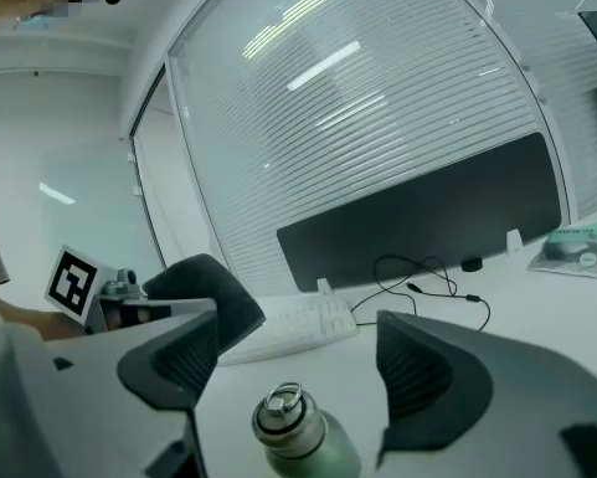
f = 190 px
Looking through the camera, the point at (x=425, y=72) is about 0.331m away.
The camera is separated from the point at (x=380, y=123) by 0.433m.
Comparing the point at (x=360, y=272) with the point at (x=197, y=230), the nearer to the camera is the point at (x=360, y=272).
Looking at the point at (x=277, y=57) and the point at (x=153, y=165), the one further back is the point at (x=153, y=165).
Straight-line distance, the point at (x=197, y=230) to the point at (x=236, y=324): 2.087m.
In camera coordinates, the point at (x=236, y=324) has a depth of 0.212m.
